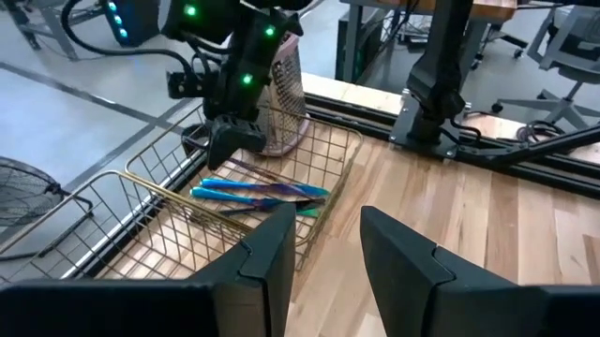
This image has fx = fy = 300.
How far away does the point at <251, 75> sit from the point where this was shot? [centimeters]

35 centimeters

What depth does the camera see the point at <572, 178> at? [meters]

0.54 meters

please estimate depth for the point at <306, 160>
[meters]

0.60 meters

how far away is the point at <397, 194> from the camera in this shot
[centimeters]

54 centimeters

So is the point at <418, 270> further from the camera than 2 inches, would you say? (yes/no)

yes

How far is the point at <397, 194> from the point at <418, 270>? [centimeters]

50 centimeters

